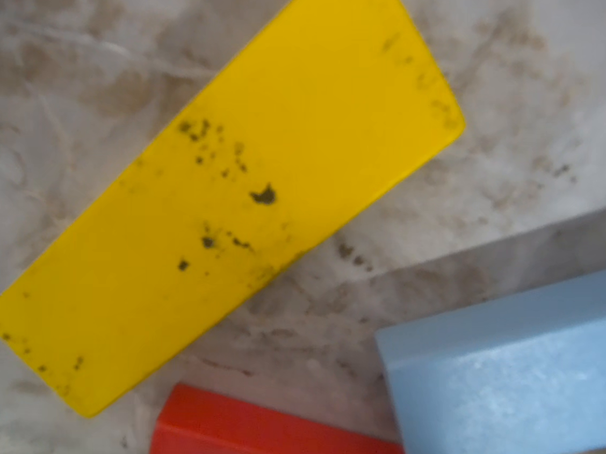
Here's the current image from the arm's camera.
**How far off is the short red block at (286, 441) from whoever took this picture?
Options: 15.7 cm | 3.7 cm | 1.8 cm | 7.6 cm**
7.6 cm

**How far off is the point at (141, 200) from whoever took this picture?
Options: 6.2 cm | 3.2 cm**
6.2 cm

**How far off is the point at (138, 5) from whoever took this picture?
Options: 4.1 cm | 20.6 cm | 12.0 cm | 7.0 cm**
7.0 cm

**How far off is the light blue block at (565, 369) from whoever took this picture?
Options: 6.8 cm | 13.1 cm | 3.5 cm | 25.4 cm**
6.8 cm

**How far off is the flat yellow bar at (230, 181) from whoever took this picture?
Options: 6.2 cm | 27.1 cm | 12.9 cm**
6.2 cm

